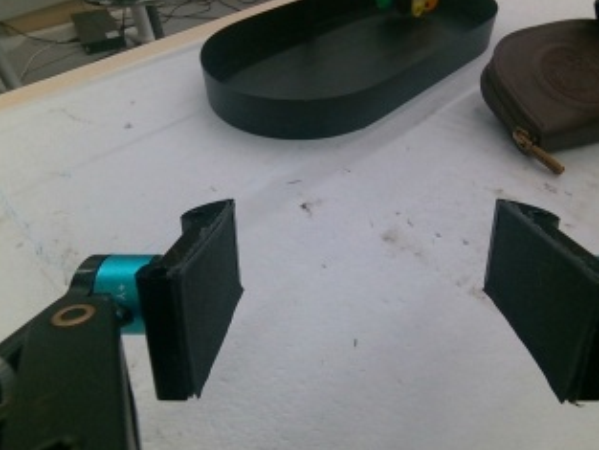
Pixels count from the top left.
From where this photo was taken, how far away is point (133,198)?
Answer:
Close to 0.251 m.
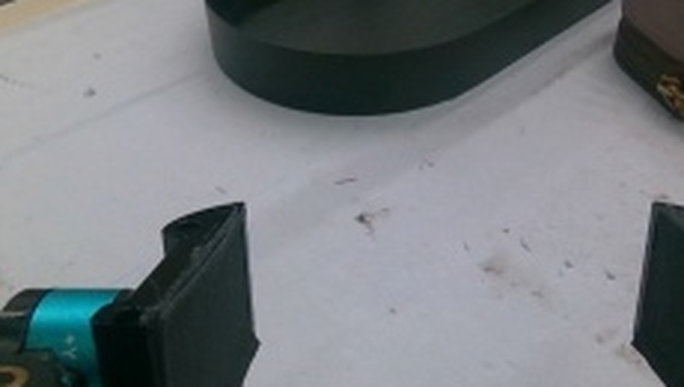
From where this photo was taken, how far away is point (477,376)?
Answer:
Close to 0.186 m.
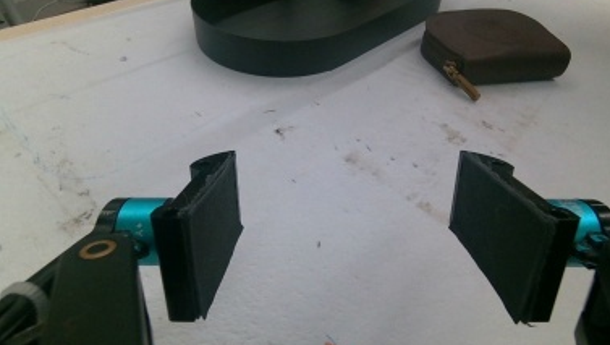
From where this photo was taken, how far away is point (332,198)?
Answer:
Close to 0.194 m.
